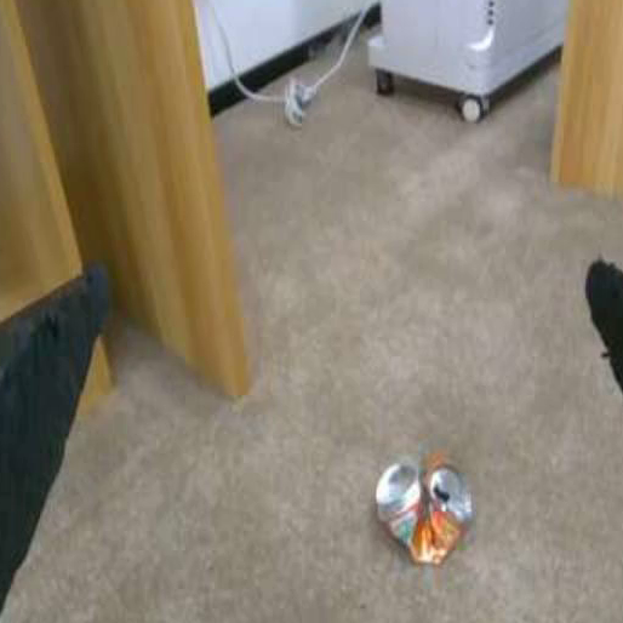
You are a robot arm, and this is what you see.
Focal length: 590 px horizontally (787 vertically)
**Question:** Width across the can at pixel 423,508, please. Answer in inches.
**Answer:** around 3.5 in

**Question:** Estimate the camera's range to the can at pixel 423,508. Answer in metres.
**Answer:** around 0.568 m

